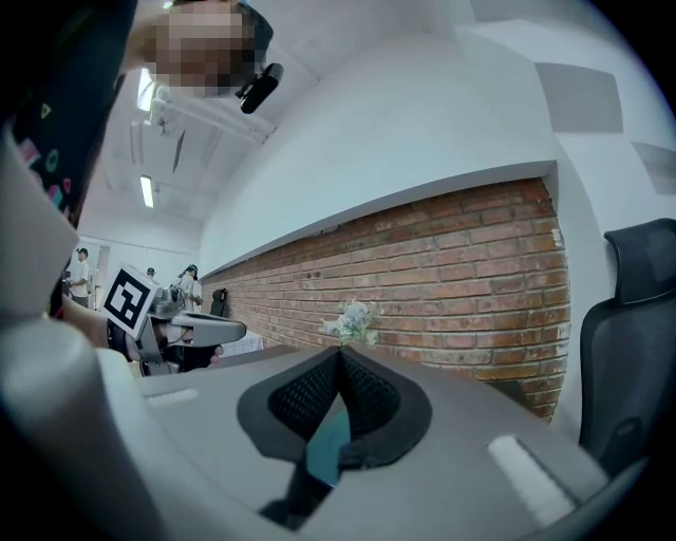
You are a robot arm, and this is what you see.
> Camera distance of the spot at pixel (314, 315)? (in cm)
84.0 centimetres
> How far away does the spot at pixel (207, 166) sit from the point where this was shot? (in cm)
187.5 centimetres
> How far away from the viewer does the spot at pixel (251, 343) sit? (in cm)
107.5 centimetres
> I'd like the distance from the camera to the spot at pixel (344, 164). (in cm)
63.4 centimetres
